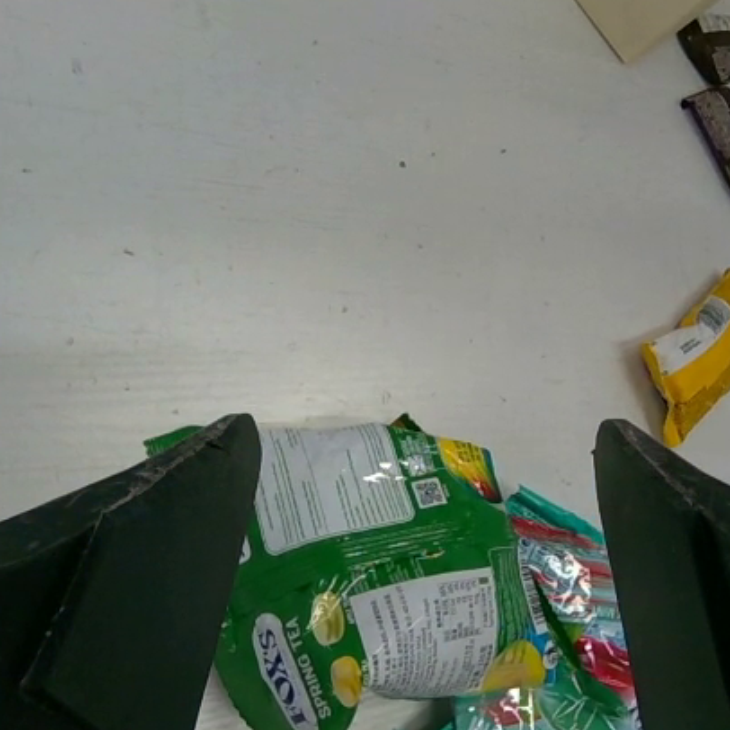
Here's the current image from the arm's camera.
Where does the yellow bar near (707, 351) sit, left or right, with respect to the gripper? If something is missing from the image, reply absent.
right
